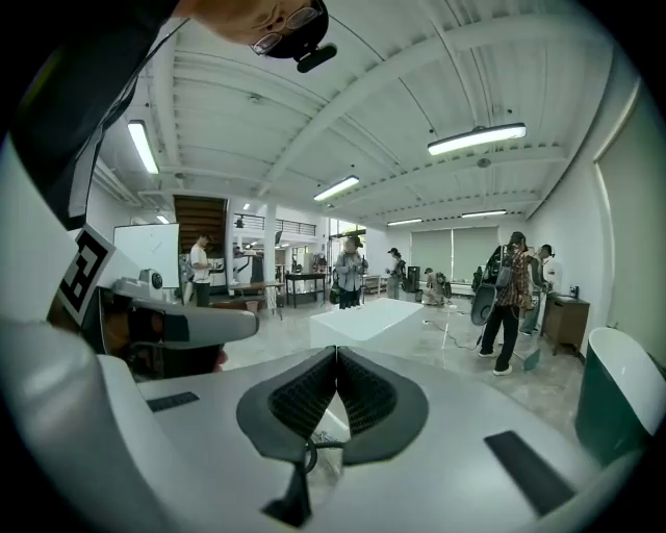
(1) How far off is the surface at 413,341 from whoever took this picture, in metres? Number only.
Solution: 1.937
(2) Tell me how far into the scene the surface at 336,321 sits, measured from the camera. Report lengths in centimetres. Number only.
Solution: 164.4
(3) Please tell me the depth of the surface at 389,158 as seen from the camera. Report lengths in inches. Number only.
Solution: 89.7
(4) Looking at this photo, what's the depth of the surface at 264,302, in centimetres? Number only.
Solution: 378.1
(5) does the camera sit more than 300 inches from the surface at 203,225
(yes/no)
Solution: no
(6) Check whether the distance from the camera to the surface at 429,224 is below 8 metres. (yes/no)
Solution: yes
